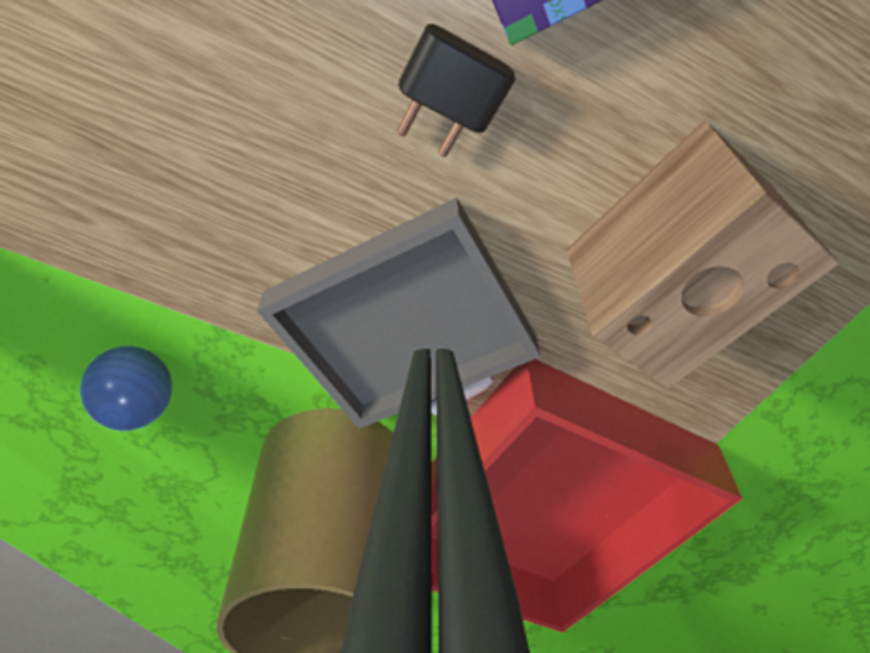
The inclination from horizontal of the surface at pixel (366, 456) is 90 degrees.
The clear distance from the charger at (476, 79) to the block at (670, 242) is 7 cm.
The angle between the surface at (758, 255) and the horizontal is 0 degrees.
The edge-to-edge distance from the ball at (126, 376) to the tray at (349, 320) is 6 cm.
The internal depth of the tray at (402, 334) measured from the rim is 1 cm.
